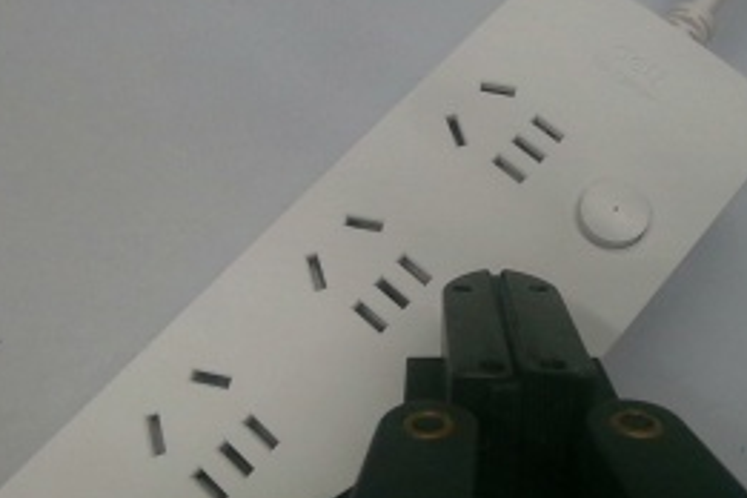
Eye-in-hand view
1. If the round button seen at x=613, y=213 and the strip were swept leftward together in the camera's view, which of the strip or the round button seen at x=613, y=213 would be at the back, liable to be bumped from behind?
The round button
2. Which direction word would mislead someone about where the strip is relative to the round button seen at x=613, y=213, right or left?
Right
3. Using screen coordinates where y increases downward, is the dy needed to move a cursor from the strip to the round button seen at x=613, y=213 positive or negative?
Negative
